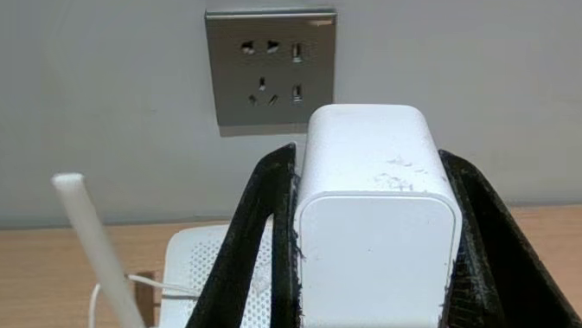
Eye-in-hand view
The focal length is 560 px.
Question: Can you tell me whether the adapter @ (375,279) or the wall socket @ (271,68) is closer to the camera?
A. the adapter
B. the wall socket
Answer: A. the adapter

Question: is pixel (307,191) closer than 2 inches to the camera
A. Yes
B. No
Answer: B. No

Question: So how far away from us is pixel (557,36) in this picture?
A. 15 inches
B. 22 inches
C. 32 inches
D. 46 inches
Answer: A. 15 inches

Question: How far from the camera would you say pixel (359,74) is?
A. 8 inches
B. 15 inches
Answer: B. 15 inches

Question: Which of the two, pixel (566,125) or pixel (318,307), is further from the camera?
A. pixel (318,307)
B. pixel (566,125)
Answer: B. pixel (566,125)

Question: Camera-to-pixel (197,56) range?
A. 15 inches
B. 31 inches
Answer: A. 15 inches

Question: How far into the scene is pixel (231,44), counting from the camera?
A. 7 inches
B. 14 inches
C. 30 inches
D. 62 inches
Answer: B. 14 inches

